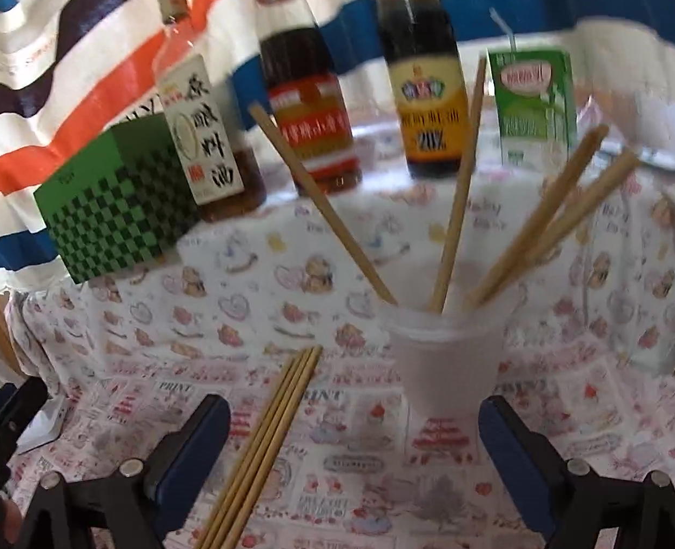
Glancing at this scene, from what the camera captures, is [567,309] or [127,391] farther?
[127,391]

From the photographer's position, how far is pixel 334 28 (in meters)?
0.24

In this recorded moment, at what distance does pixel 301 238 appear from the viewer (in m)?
0.27

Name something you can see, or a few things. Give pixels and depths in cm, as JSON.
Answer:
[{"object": "translucent white cup", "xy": [444, 363], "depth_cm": 18.7}]

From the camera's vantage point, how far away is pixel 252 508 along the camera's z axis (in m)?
0.18

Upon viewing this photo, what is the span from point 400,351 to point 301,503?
0.412 ft

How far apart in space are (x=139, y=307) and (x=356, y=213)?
0.28 m

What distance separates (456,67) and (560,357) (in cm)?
25.4

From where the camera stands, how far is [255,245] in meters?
0.28

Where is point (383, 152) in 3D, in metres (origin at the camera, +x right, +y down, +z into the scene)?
(0.047, -0.130, 0.332)

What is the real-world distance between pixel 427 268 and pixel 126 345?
1.307 ft

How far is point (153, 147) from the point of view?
0.27 metres

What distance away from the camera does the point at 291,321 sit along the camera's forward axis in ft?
1.04

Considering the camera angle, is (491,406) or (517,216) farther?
(517,216)

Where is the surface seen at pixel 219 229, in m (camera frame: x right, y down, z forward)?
(-0.106, -0.042, 0.284)

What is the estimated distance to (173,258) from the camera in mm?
300

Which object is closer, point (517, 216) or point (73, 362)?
point (517, 216)

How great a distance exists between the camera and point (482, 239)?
24.2 cm
